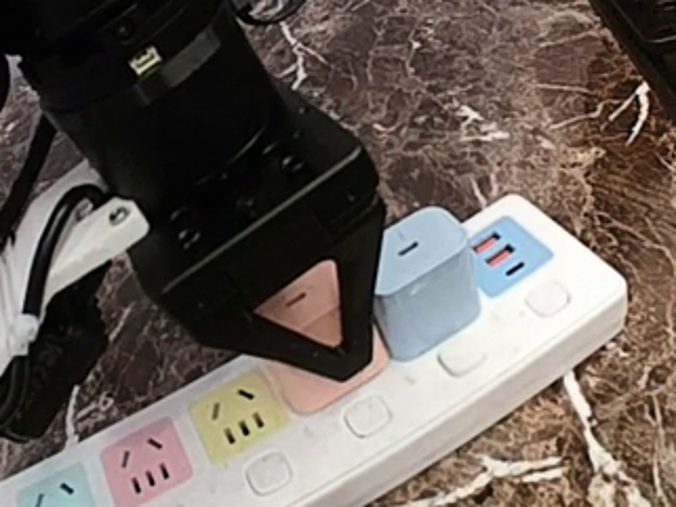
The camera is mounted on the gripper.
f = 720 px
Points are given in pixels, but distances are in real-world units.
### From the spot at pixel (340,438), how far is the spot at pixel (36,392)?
Looks like 4.3 in.

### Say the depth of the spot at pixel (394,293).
Looks like 9.8 in.

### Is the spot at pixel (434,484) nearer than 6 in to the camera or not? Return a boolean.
false

